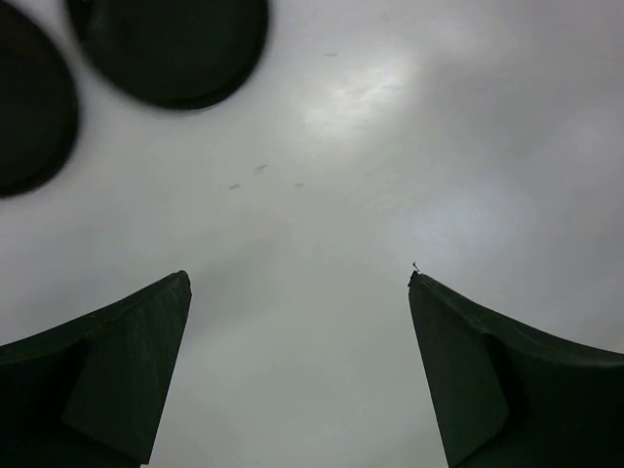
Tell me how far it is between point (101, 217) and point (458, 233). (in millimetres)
~326 mm
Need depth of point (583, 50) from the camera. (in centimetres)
~35.6 cm
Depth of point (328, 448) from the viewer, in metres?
~0.404 m
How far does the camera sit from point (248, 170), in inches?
~13.0 in
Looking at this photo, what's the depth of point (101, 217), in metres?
~0.319 m
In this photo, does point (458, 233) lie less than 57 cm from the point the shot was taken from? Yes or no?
yes
